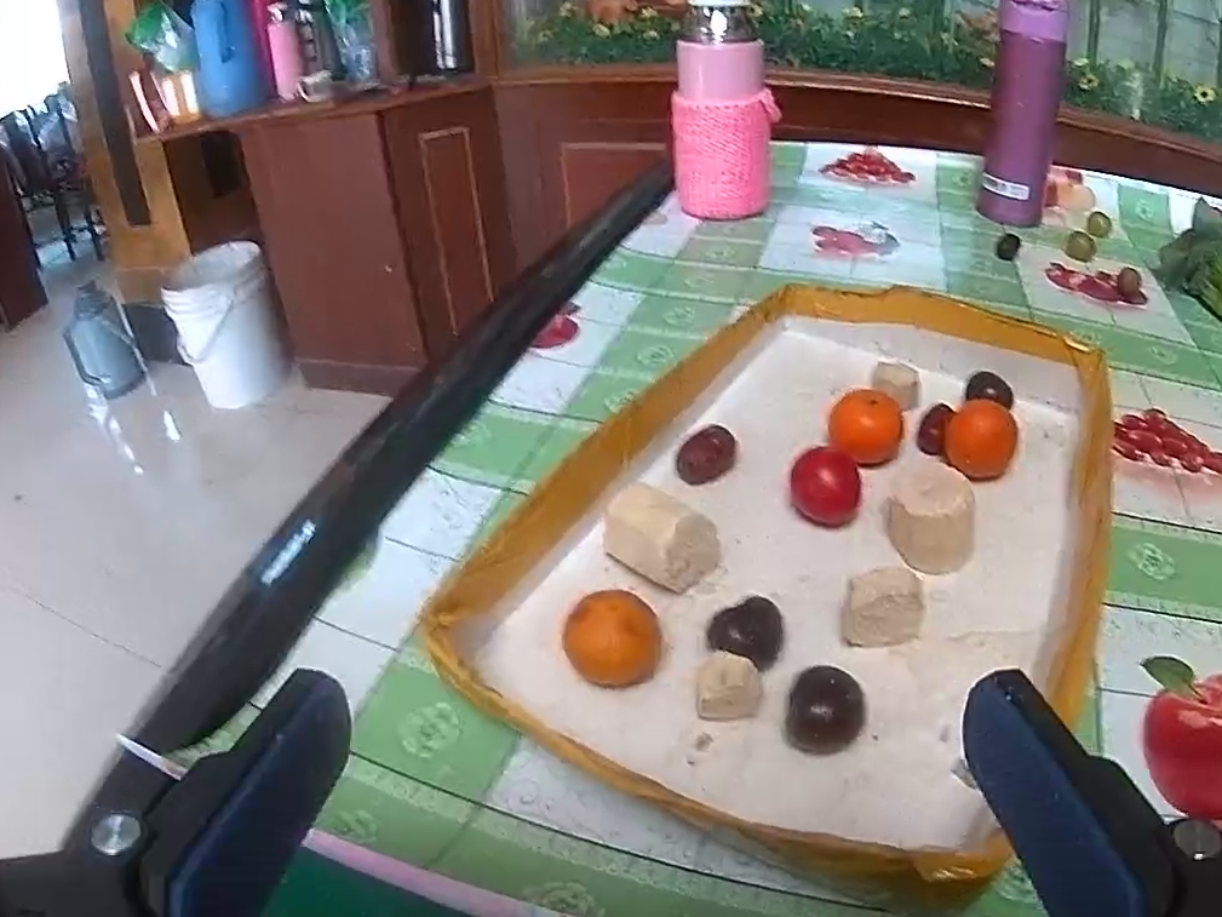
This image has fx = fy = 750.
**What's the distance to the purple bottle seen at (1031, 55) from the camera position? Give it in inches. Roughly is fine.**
19 inches

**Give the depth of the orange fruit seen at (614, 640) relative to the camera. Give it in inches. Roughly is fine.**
9 inches

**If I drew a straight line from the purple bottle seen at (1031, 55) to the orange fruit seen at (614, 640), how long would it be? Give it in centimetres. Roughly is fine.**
56 centimetres

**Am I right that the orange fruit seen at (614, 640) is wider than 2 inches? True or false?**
False

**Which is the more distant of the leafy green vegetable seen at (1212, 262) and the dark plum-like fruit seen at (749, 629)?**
The leafy green vegetable

